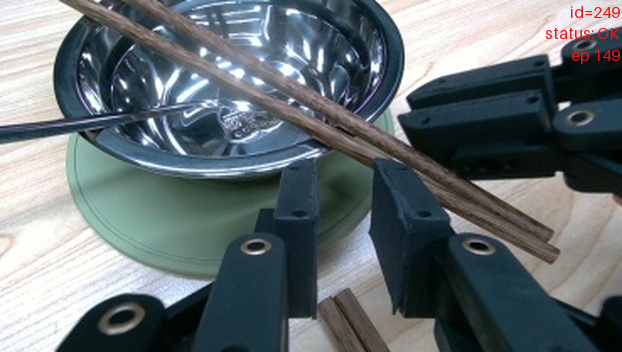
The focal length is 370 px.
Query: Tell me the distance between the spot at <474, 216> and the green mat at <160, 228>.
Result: 120 millimeters
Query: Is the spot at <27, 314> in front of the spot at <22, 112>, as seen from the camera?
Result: yes
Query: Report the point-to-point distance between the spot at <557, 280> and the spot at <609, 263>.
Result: 27 millimeters
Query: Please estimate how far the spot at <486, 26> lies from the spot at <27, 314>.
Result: 299 millimeters
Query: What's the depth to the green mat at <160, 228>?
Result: 152 millimeters
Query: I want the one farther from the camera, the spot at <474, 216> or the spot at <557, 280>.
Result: the spot at <557, 280>
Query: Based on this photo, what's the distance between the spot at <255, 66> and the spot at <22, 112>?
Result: 153 millimeters
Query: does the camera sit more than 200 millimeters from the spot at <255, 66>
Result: no
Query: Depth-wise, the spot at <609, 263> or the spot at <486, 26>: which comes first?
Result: the spot at <609, 263>
